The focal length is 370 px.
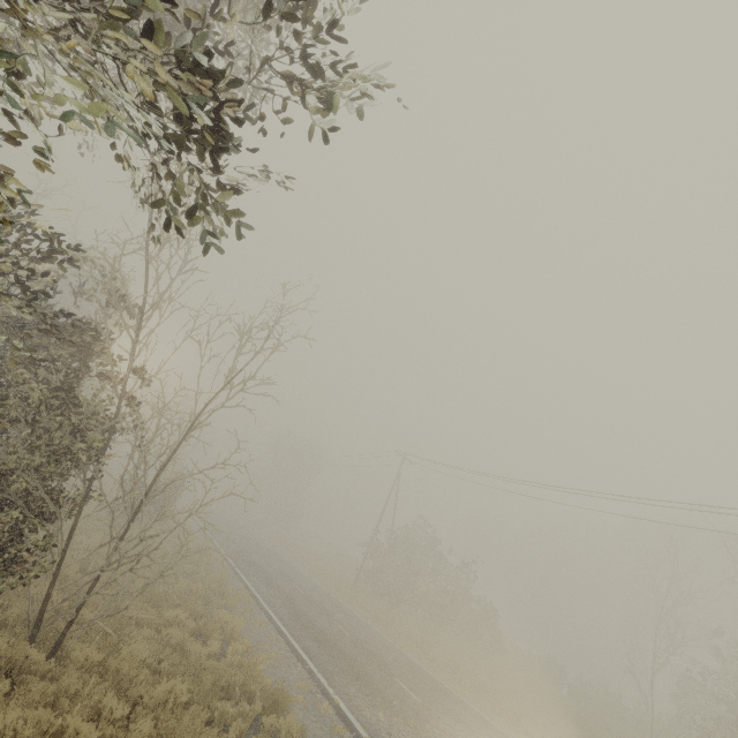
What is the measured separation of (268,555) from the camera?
28.5 m

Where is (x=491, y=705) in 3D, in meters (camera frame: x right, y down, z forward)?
(5.25, 14.37, 15.77)

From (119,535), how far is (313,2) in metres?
9.87

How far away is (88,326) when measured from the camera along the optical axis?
26.7ft

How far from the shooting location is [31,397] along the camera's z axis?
24.1ft

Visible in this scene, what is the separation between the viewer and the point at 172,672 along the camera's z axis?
803 centimetres

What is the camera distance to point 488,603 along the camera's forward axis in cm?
2795

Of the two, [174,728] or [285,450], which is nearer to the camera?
[174,728]

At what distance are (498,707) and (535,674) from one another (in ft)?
49.3

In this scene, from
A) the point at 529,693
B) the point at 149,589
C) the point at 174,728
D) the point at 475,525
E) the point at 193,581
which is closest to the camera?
the point at 174,728

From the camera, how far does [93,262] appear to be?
9.34m

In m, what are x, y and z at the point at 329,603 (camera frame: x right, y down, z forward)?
(-2.26, 13.35, 21.00)

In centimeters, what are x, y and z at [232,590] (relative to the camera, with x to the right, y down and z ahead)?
(-617, 1003, 1667)

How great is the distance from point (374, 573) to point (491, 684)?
14.8 m

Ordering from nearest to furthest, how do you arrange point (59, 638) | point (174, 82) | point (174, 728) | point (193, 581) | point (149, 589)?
point (174, 82)
point (174, 728)
point (59, 638)
point (149, 589)
point (193, 581)

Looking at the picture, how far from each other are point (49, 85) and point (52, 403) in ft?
27.3

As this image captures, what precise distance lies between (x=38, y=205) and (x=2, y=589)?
8.15 metres

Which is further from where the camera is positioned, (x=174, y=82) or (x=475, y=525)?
(x=475, y=525)

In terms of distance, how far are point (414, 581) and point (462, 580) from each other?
389cm

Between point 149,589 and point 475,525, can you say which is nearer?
point 149,589

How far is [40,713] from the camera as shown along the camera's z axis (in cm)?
583
